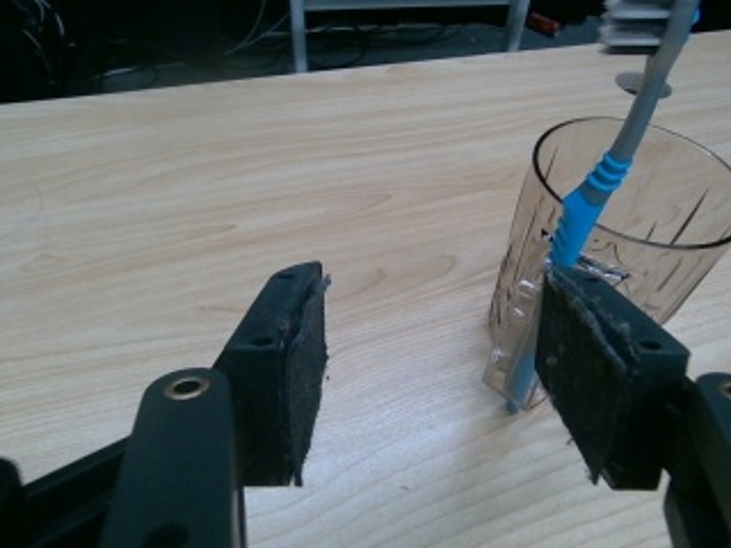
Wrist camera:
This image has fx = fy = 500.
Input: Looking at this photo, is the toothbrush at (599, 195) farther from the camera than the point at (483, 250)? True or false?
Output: false
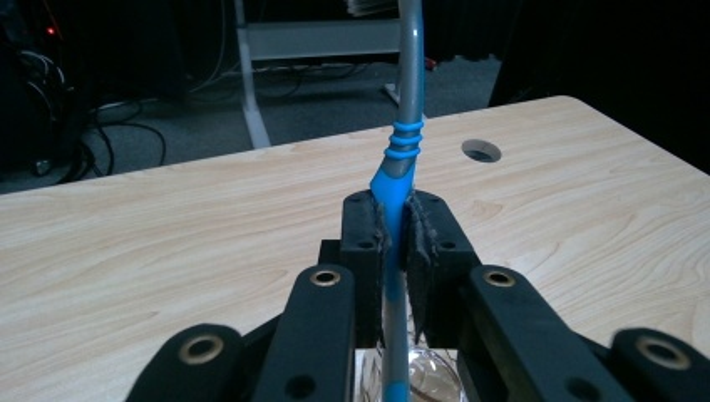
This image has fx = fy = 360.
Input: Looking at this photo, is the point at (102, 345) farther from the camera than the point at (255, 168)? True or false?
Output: false
